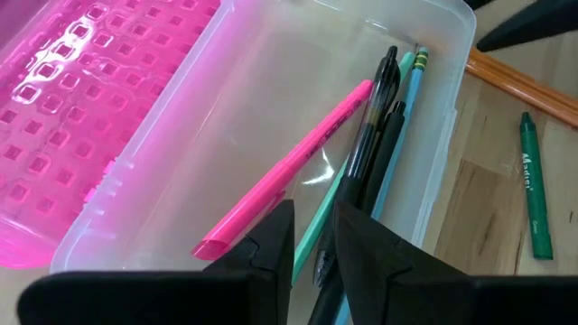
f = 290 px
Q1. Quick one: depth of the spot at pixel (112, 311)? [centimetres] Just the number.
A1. 3.6

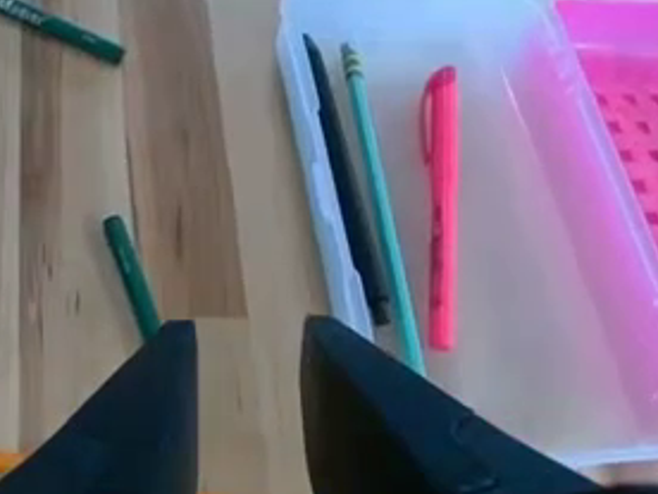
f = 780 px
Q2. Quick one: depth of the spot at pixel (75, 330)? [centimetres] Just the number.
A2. 27.5

